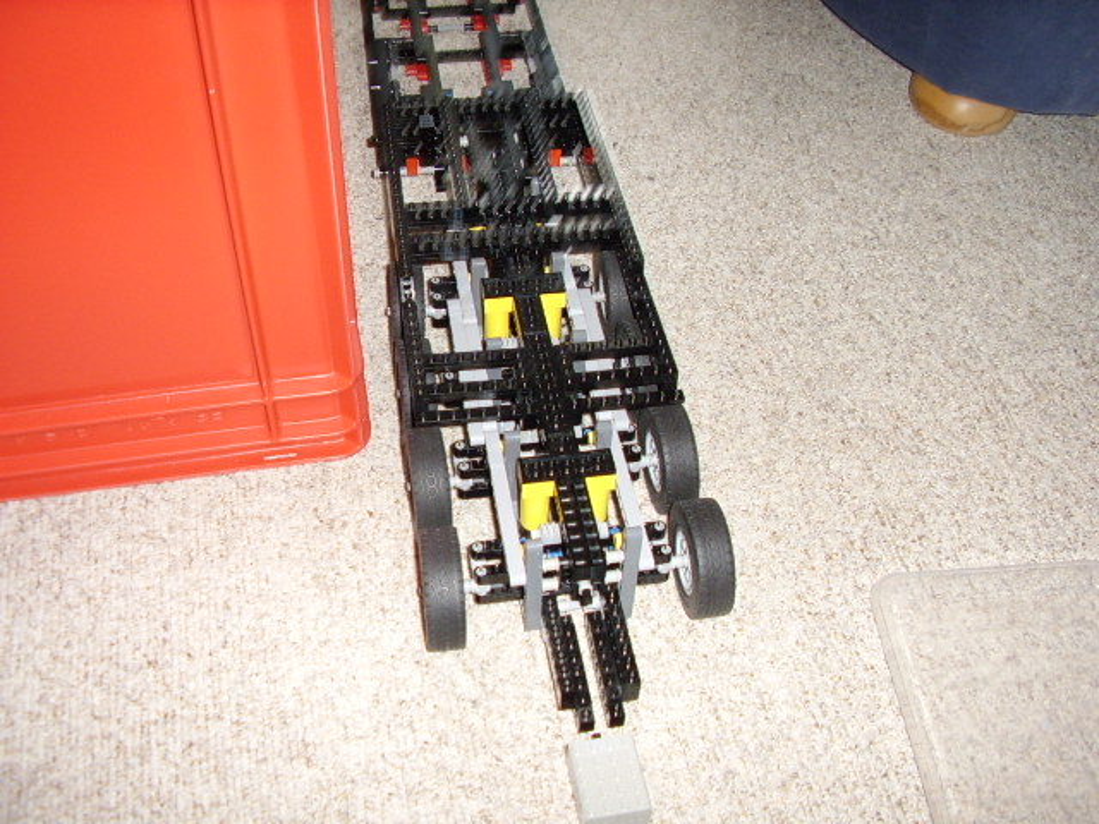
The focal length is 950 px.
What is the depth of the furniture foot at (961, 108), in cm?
91.0
